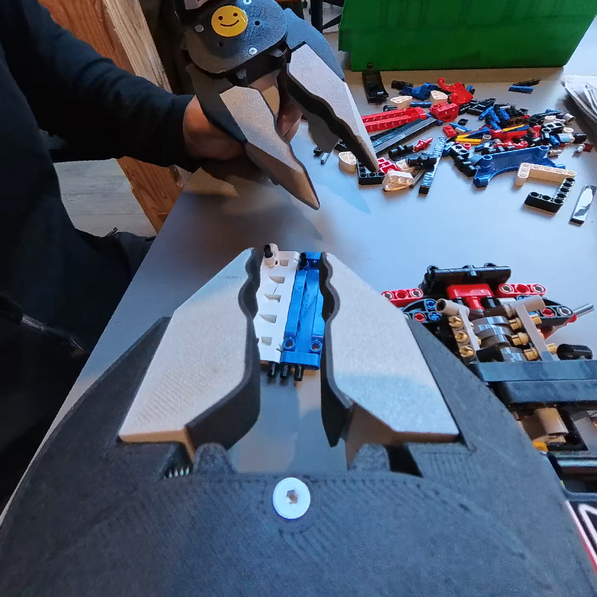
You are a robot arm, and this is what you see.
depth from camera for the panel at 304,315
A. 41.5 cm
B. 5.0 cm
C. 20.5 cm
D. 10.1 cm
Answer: C
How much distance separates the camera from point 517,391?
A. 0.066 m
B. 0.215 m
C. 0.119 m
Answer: C
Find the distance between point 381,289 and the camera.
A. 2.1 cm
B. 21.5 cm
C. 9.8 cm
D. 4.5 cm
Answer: B
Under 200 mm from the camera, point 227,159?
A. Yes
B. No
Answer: B
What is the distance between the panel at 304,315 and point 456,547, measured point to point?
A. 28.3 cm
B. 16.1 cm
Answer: B
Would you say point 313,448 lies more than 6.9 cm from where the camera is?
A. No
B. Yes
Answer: B
